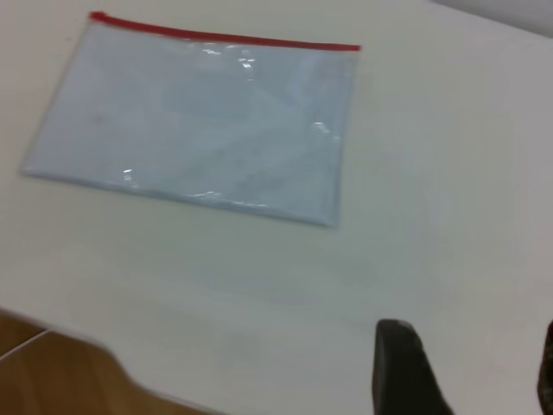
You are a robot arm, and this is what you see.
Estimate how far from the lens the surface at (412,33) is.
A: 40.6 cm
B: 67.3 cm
B: 67.3 cm

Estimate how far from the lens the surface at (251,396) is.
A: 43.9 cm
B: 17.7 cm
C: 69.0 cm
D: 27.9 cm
A: 43.9 cm

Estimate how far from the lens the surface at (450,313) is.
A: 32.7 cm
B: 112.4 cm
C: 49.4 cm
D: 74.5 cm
C: 49.4 cm

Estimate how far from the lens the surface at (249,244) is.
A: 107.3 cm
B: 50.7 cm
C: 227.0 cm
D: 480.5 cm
B: 50.7 cm

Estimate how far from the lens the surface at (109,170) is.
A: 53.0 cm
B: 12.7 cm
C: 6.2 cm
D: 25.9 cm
A: 53.0 cm

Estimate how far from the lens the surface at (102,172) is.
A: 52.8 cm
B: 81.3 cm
A: 52.8 cm

